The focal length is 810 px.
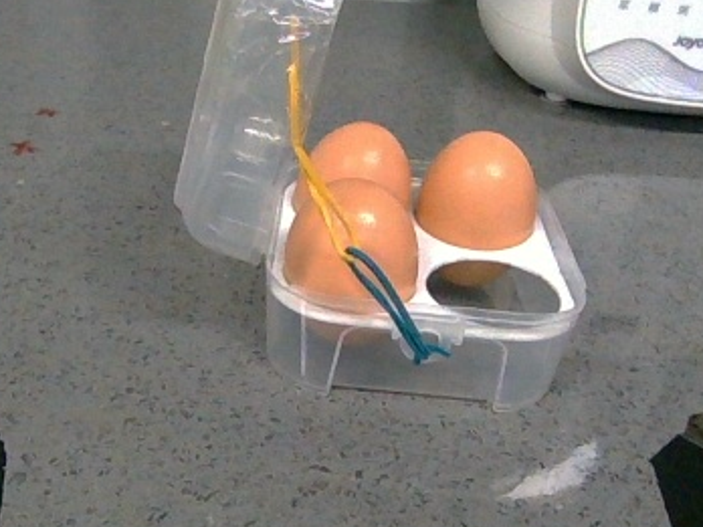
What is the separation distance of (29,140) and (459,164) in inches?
9.13

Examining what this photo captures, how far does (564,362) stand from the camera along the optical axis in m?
0.291

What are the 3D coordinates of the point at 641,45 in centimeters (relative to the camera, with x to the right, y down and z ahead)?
(15.5, -11.8, 45.5)

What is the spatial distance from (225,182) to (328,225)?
3.4 centimetres

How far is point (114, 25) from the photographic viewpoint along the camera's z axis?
1.940ft

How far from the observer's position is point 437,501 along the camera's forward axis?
0.227m

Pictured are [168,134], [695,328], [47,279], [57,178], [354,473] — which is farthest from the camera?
[168,134]

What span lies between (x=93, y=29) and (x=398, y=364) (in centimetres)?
43.2

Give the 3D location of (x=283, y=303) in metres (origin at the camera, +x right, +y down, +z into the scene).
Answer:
(-0.021, 0.012, 0.246)

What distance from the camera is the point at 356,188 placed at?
0.252m

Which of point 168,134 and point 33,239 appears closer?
point 33,239

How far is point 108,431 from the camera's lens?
23.3 centimetres

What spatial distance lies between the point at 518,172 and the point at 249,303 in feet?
0.347

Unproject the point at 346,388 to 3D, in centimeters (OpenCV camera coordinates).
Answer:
(-0.2, 4.1, 26.2)

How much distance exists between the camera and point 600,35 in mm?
454

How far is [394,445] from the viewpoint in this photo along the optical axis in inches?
9.60

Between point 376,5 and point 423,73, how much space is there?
0.181m

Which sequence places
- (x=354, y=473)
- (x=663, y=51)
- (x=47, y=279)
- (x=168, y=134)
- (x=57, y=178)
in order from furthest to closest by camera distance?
(x=663, y=51) → (x=168, y=134) → (x=57, y=178) → (x=47, y=279) → (x=354, y=473)

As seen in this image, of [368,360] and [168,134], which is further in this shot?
[168,134]

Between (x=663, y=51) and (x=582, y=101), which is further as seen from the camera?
(x=582, y=101)

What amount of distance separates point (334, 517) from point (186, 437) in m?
0.051

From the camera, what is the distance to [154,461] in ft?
0.740

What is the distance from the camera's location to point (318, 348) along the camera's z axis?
0.822 feet
